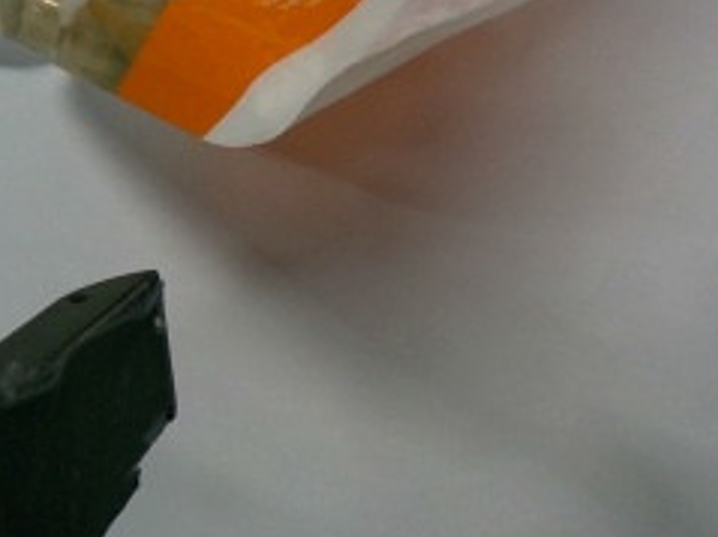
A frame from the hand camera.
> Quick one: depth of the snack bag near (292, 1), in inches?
Estimated at 5.7 in.
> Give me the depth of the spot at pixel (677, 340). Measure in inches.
The camera is 5.2 in from the spot at pixel (677, 340).
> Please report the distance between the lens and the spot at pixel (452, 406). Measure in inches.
I'd estimate 5.3 in.
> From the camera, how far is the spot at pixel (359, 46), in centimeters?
Around 12.5 cm.
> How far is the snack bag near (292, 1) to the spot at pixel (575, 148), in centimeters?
7.5 cm or so.
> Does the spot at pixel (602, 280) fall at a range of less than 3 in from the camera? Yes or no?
No
